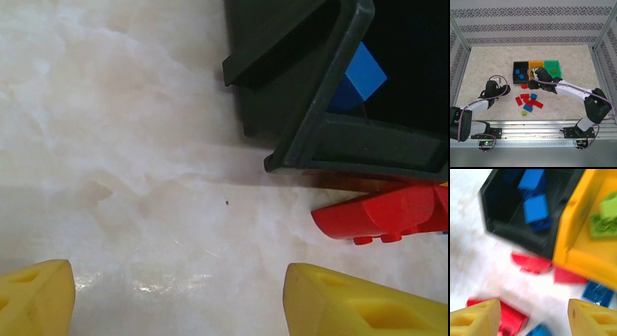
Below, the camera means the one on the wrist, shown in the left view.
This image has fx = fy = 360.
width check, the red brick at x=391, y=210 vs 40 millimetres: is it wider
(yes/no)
No
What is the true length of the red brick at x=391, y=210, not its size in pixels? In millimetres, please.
64 millimetres
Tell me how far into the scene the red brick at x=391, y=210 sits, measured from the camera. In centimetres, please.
17.4 centimetres
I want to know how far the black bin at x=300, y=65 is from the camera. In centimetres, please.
14.2 centimetres
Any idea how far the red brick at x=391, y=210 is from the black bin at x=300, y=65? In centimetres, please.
9.1 centimetres
